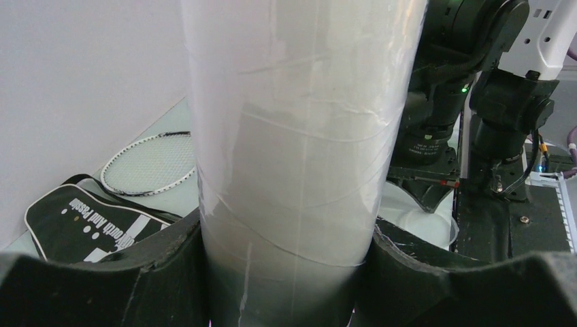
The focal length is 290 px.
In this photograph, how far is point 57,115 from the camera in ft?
1.940

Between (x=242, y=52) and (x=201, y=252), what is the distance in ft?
0.213

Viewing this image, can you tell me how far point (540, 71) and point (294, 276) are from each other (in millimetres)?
422

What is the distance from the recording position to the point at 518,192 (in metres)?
0.407

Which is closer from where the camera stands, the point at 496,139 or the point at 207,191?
the point at 207,191

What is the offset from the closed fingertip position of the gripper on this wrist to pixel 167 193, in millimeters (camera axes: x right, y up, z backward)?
(-232, -37, -405)

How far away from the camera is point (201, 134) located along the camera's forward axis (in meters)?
0.071

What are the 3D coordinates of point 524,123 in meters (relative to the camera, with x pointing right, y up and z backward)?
(0.303, 0.053, -0.376)

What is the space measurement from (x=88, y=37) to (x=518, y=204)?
33.31 inches

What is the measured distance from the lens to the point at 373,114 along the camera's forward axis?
0.211 feet

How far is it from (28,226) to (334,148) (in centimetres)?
69.4

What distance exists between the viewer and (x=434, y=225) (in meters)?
0.404

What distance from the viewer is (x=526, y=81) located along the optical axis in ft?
1.164

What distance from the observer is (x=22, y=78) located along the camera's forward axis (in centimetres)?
53.5

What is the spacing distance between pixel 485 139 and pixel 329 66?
0.476 m

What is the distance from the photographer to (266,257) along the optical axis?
0.247 ft

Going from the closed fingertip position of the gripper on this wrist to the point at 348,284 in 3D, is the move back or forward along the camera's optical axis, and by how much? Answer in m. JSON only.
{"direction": "back", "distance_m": 0.062}

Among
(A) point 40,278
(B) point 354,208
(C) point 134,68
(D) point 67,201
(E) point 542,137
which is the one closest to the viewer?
(A) point 40,278

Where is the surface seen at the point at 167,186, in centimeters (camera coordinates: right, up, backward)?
(-23.8, -4.3, -56.3)

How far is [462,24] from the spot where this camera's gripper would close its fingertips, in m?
0.215

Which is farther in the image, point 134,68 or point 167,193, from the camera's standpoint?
point 134,68

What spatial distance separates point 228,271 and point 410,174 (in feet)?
0.997

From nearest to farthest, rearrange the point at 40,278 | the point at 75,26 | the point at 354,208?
the point at 40,278, the point at 354,208, the point at 75,26

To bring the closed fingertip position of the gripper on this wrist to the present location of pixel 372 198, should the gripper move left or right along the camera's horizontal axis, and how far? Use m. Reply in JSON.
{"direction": "right", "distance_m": 0.024}

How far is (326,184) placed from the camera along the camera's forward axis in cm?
6.8

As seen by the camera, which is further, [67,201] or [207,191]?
[67,201]

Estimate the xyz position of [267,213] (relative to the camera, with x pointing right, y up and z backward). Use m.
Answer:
(-0.006, -0.012, -0.070)
